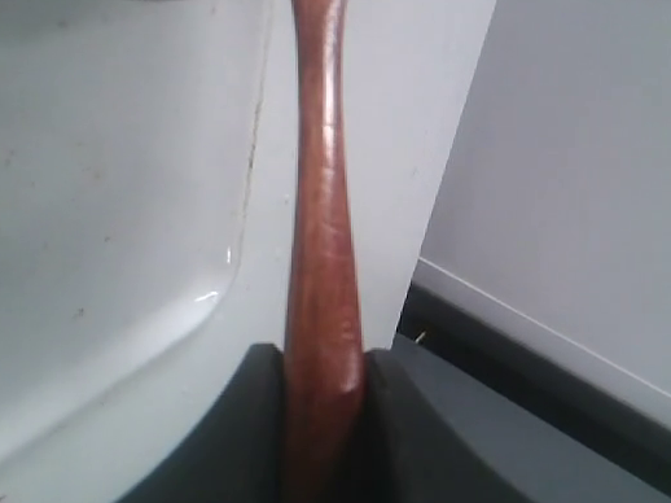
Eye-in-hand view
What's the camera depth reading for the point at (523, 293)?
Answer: 88.5cm
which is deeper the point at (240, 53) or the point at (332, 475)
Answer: the point at (240, 53)
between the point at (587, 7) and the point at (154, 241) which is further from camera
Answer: the point at (587, 7)
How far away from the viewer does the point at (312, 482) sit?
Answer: 9.7cm
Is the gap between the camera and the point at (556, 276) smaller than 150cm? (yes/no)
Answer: yes
